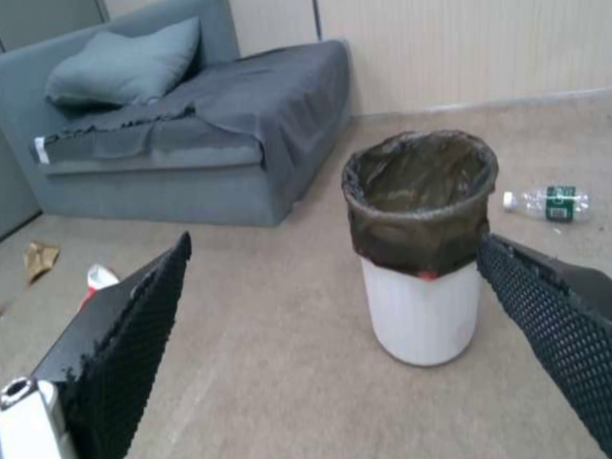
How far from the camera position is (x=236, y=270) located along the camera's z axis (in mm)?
997

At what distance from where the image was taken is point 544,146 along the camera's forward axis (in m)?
1.13

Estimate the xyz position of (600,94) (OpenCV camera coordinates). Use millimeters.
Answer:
(1104, -381, 1310)

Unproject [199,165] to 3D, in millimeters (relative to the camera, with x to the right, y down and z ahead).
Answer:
(-354, -157, 1154)

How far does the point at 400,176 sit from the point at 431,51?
100.0 cm

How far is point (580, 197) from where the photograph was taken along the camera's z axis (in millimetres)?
831

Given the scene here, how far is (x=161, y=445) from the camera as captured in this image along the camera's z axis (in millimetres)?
628

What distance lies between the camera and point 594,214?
2.750 feet

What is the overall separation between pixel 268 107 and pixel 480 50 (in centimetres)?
95.6

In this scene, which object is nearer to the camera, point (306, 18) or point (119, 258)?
point (119, 258)

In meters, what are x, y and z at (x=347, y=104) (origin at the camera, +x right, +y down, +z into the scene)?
(0.202, -0.456, 1.714)

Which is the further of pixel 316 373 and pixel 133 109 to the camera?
pixel 133 109

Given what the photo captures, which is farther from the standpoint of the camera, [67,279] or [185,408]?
[67,279]

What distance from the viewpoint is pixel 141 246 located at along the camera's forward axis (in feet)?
4.20

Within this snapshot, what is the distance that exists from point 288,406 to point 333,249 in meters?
0.41

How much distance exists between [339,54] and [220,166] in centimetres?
69.0

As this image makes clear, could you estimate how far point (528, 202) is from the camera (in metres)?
0.90

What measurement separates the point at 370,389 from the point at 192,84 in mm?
1298

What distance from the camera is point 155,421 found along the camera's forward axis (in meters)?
0.67

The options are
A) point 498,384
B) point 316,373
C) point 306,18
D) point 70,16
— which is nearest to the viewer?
point 498,384

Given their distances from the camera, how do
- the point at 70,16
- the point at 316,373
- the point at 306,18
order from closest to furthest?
the point at 316,373 < the point at 306,18 < the point at 70,16

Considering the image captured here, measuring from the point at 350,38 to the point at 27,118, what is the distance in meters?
1.53

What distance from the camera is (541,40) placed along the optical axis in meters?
1.33
